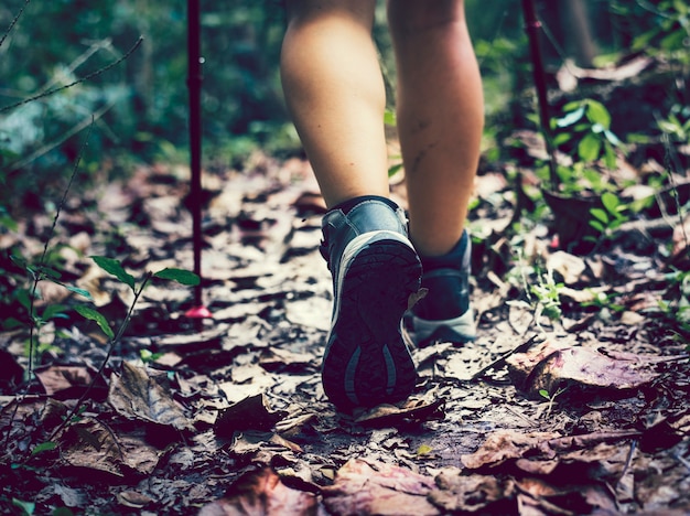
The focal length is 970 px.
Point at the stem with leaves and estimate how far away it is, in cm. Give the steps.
Pixel: (124, 324)
Edge pixels: (49, 441), (148, 271)
Apparent size = sqrt((148 - 49)**2 + (441 - 271)**2) = 197 px
Real size ~ 20.9 cm
Depth = focal length * real size / apparent size = 970 * 20.9 / 197 = 102.9 cm
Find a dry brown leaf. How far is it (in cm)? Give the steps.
Pixel: (572, 369)
Edge pixels: (506, 363), (656, 375)
Apparent size = sqrt((656 - 506)**2 + (375 - 363)**2) = 150 px
Real size ~ 17.3 cm
Depth = focal length * real size / apparent size = 970 * 17.3 / 150 = 111.9 cm
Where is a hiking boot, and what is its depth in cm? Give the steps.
Pixel: (369, 303)
Edge pixels: (367, 405), (369, 200)
Apparent size = sqrt((369 - 367)**2 + (405 - 200)**2) = 205 px
Real size ~ 22.8 cm
Depth = focal length * real size / apparent size = 970 * 22.8 / 205 = 107.9 cm
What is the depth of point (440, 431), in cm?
107.7
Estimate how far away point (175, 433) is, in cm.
108.3
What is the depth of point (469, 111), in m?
1.244
